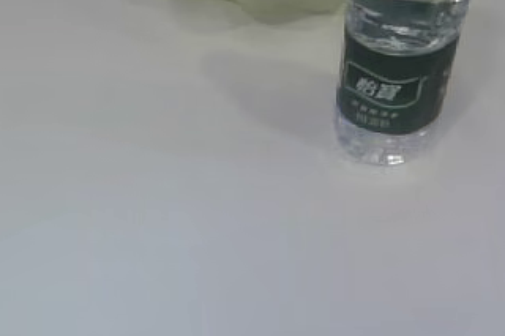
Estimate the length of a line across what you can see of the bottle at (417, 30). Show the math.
Actual size ≈ 5.7 cm
Endpoints: (348, 12), (456, 41)
Size in pixels = √((456 - 348)² + (41 - 12)²) = 112 px
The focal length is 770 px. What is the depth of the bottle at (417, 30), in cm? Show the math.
Depth = focal length × actual size / size in pixels = 770 × 5.7 / 112 = 39.2 cm
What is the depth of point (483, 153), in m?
0.45
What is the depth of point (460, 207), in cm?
43.0
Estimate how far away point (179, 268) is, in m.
0.42
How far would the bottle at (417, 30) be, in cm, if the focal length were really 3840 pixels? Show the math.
Depth = focal length × actual size / size in pixels = 3840 × 5.7 / 112 = 195.4 cm
